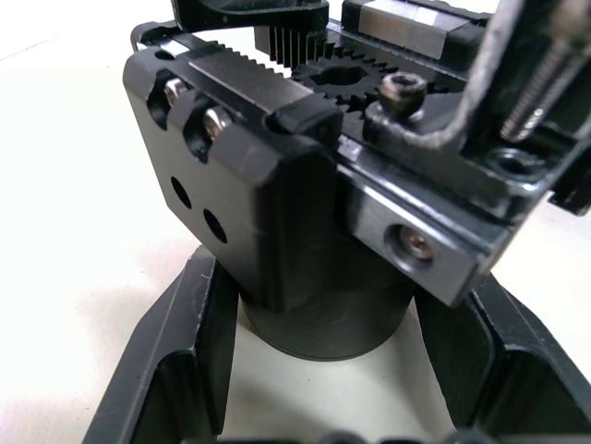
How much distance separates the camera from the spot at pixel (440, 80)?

2.4 inches.

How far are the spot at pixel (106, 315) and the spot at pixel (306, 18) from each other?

3.4 inches.

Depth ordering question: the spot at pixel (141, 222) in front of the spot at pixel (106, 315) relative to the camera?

No.

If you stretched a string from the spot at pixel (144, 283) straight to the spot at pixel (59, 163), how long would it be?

2.9 inches.

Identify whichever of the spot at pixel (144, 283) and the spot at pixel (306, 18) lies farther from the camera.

The spot at pixel (144, 283).

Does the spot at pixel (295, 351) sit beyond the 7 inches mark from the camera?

No.

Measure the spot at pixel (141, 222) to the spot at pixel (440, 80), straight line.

3.8 inches.

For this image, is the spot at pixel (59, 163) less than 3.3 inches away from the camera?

No.

